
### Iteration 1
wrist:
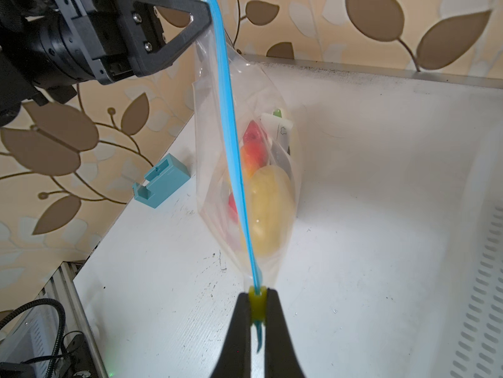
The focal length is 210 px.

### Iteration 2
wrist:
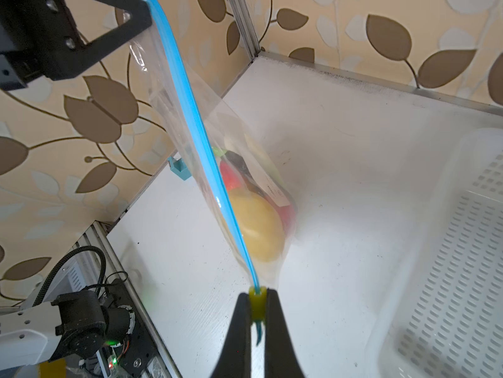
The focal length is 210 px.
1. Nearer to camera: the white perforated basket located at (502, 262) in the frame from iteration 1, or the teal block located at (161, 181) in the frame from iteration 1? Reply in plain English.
The white perforated basket is the nearer one.
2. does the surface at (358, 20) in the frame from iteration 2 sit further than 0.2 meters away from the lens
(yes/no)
yes
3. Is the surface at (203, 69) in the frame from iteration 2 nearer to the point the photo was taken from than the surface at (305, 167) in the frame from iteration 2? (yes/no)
no
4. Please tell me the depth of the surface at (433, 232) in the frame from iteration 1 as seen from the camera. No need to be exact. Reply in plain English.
Close to 0.27 meters.
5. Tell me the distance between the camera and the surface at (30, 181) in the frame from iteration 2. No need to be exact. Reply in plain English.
The camera is 0.50 meters from the surface at (30, 181) in the frame from iteration 2.
